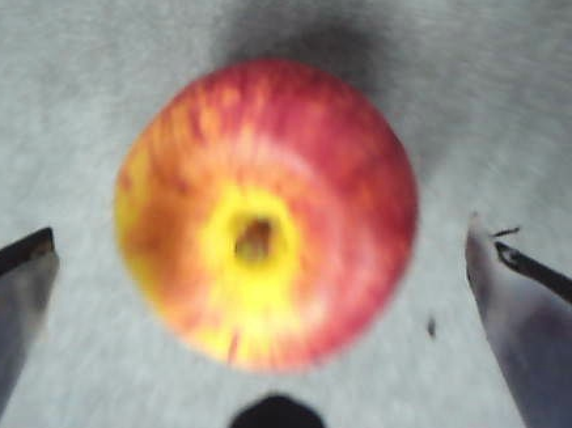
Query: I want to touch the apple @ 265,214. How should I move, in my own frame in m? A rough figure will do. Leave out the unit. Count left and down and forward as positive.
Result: (0.00, -0.01, 0.00)
